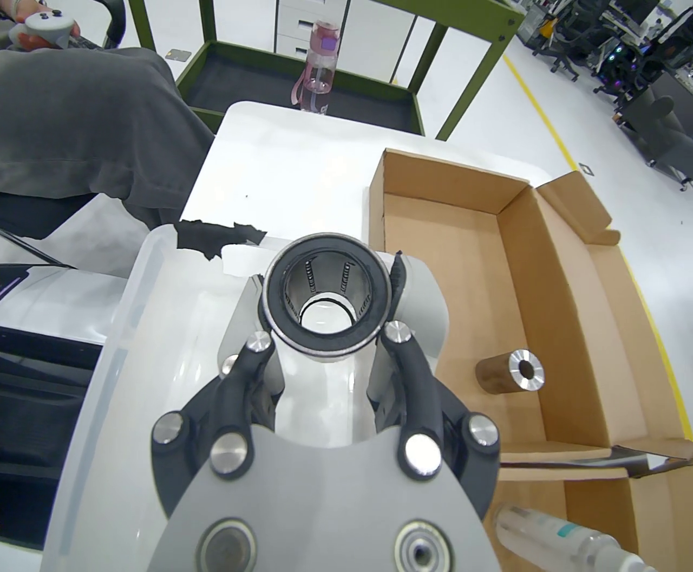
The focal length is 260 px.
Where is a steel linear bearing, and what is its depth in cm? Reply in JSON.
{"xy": [324, 344], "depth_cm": 10.0}
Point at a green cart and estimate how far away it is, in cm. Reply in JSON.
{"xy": [361, 84], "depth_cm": 80.3}
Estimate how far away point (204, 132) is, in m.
0.409
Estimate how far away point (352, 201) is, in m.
0.366
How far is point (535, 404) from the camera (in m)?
0.277
